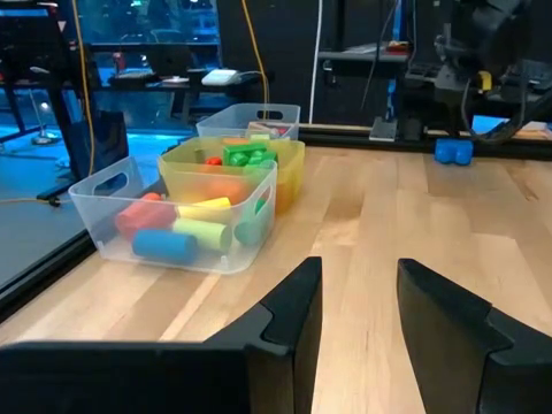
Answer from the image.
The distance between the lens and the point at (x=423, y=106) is 68.3 cm.
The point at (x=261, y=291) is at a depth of 36.3 cm.
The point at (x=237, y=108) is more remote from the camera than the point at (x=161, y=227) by 37.0 cm.
